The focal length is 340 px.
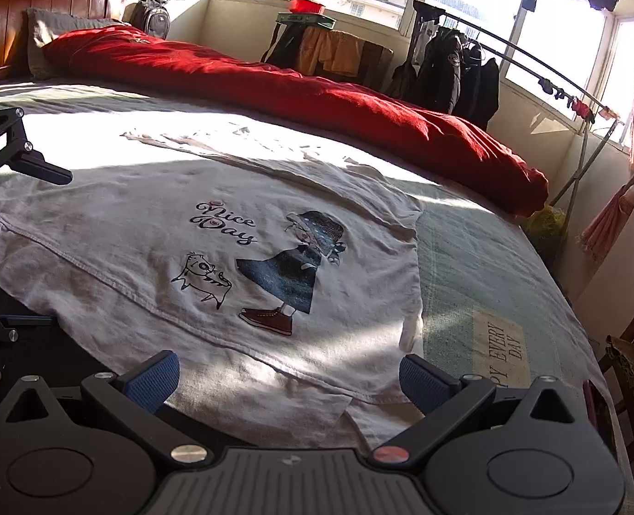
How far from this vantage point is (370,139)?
81.9 centimetres

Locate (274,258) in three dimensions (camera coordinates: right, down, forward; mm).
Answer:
(-38, 1, 306)

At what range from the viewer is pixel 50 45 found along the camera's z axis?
0.857 metres

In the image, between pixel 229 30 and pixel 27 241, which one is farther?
pixel 229 30

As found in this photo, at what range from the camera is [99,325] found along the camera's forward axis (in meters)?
0.193

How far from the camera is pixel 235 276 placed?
0.888 feet

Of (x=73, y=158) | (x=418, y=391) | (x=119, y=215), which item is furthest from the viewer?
(x=73, y=158)

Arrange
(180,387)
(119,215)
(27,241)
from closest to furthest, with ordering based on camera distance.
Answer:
1. (180,387)
2. (27,241)
3. (119,215)

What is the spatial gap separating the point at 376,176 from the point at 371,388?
435 millimetres

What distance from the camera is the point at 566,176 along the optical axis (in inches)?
81.08

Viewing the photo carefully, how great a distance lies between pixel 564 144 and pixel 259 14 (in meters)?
2.608

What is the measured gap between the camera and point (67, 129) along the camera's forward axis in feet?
1.469

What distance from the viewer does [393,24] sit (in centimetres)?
211.8

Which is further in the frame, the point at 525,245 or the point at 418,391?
the point at 525,245

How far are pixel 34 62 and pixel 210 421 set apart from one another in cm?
153.3

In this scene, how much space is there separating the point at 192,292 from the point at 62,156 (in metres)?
0.317

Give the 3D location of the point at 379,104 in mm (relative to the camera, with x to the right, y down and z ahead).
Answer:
(170, -404, 834)

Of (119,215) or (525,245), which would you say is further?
(525,245)

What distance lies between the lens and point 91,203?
0.287 metres

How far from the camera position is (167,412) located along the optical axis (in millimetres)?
172

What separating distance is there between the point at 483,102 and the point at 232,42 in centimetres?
193.4

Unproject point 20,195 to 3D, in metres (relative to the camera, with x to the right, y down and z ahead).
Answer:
(-0.317, -0.074, 0.263)

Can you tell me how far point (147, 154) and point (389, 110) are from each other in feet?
2.069
